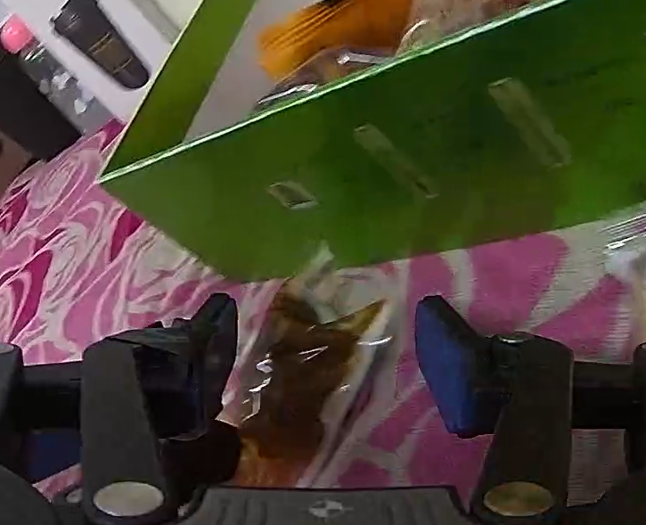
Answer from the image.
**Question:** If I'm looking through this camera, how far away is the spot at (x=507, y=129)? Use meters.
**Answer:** 0.130m

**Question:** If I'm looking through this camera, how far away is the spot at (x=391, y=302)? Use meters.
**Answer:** 0.180m

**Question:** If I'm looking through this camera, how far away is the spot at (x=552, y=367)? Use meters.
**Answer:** 0.087m

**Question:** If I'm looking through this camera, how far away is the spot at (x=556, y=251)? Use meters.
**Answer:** 0.153m

